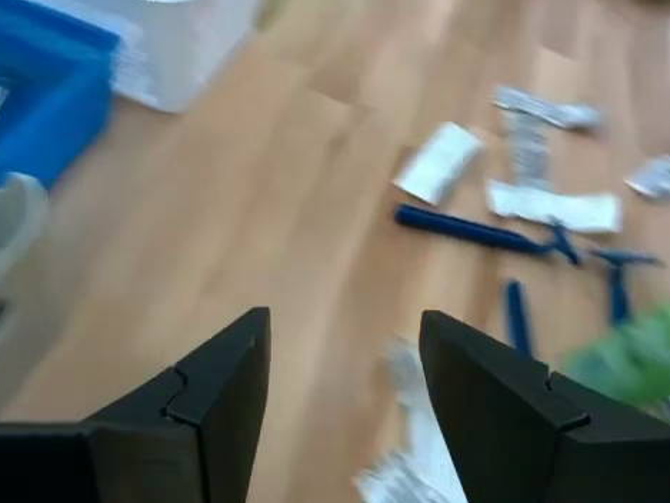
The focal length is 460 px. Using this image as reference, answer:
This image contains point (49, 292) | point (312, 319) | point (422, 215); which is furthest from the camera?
point (422, 215)

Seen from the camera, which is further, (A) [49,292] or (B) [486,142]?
(B) [486,142]

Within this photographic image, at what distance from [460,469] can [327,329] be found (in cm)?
16.5

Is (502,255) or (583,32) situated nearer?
(502,255)

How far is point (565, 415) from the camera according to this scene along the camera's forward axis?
0.062m

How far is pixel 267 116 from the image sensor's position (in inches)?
12.67

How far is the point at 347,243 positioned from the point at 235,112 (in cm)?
12.5

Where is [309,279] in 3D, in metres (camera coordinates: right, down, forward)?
(-0.015, 0.016, 0.262)

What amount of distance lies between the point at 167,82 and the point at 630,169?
348 millimetres

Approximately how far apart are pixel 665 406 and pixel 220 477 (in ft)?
0.933

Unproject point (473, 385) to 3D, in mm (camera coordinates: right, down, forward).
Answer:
(24, 23, 81)

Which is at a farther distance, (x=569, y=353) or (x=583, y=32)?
(x=583, y=32)

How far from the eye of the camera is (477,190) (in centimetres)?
32.6

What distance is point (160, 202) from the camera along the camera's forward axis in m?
0.267

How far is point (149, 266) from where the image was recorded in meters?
0.245

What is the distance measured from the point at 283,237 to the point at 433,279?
0.304 feet

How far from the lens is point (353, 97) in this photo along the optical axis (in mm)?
350

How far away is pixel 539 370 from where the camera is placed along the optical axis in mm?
75

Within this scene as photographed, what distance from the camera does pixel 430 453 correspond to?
21.8 cm

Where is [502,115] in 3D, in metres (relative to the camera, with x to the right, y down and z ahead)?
(0.132, -0.108, 0.375)

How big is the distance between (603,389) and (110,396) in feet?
0.786

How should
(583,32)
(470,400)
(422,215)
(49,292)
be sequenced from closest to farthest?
(470,400)
(49,292)
(422,215)
(583,32)

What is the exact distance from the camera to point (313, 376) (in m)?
0.233
